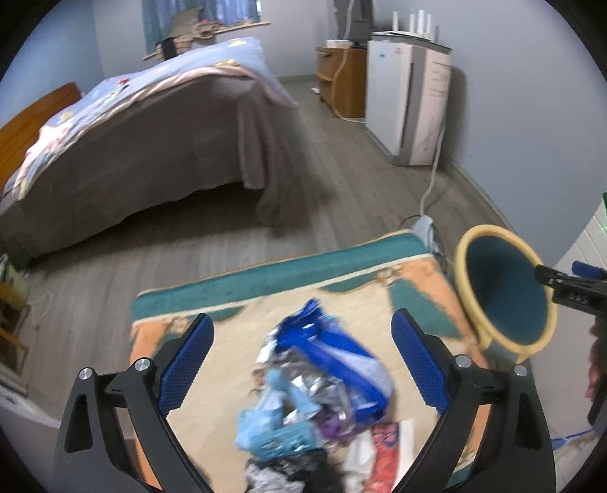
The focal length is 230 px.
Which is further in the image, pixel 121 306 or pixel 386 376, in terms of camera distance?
pixel 121 306

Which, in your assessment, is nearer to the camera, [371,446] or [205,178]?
[371,446]

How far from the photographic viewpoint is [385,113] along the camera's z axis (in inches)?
34.51

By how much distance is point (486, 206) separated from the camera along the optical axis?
70.5cm

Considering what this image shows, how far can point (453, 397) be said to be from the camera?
51mm

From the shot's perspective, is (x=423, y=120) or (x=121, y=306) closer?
(x=121, y=306)

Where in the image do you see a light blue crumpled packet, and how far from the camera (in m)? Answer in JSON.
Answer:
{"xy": [273, 421], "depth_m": 0.205}

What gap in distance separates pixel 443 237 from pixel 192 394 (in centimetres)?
79.6

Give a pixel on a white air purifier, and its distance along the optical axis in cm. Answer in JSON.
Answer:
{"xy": [410, 99], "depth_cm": 70.7}

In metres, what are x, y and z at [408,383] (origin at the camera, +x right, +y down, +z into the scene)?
(0.132, 0.167, 0.238)

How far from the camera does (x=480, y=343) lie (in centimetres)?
23.9

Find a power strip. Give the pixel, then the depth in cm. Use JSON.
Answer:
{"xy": [423, 227], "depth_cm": 62.0}

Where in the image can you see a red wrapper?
(386,451)

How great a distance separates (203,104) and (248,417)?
0.66 meters

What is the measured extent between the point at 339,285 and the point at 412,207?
60.5cm

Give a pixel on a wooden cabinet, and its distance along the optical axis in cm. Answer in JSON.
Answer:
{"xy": [343, 79], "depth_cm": 114.8}

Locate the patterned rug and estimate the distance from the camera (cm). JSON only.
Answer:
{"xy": [235, 288], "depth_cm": 33.2}

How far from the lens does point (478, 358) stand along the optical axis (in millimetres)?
231

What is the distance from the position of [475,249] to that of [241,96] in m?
0.63

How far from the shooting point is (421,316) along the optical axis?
289 mm

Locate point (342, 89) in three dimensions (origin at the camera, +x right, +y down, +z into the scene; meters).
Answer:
(0.242, -1.016, 1.204)

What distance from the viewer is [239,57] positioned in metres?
0.48

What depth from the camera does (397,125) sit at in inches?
32.18
